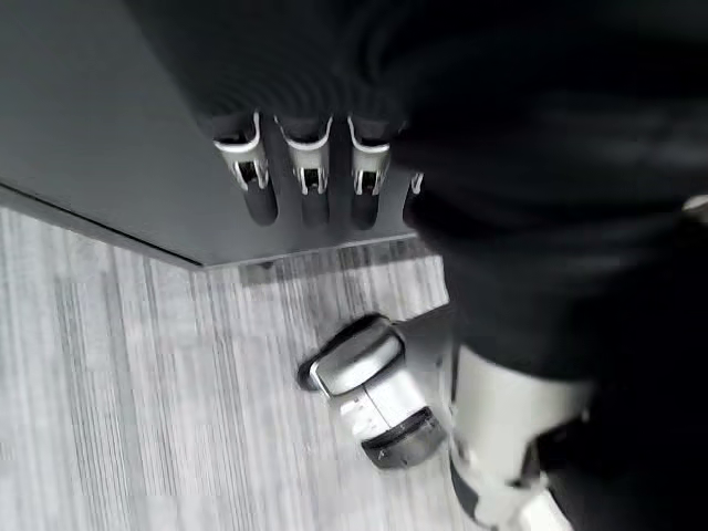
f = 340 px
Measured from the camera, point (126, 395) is 587 millimetres away.
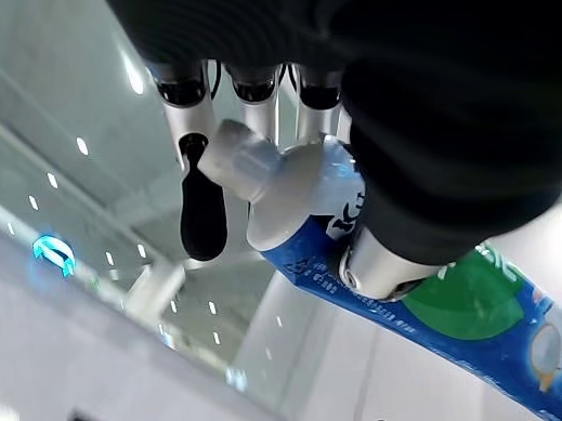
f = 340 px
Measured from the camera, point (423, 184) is 76 millimetres away.
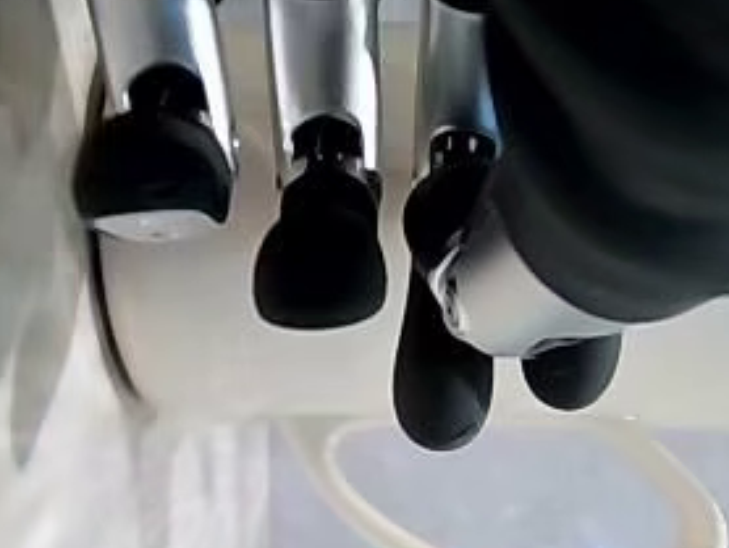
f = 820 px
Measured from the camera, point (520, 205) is 80 millimetres away.
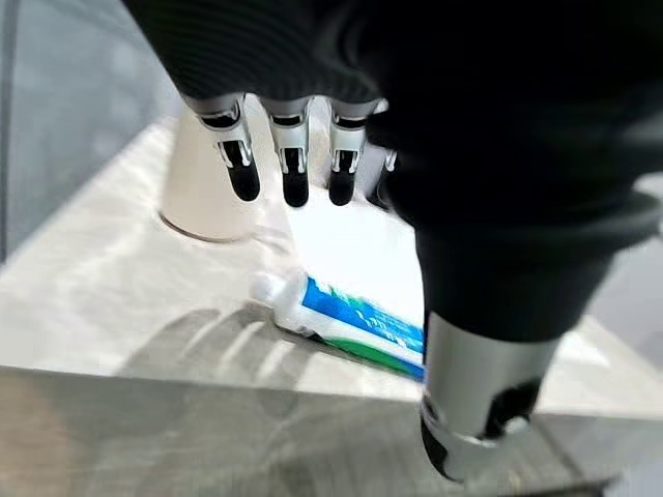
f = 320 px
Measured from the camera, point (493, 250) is 60 millimetres away.
